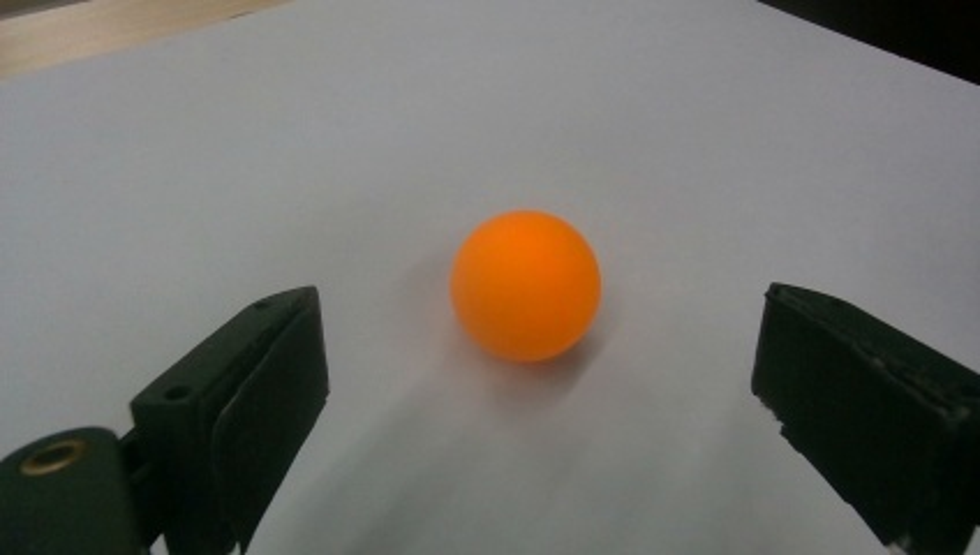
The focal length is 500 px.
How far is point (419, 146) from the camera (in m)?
0.200
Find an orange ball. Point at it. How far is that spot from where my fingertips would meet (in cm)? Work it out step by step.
Where the fingertips would meet: pixel (533, 310), depth ≈ 11.4 cm
Orange ball: pixel (528, 285), depth ≈ 11.9 cm
Ahead = object depth - fingertip depth = 11.9 - 11.4 = 0.5 cm
Right of the fingertips ≈ -0.1 cm
Down from the fingertips ≈ -0.6 cm
Total distance = √(ahead² + right² + down²) = √(0.5² + (-0.1)² + (-0.6)²) = 0.8 cm
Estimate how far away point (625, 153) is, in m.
0.209
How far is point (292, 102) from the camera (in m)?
0.209
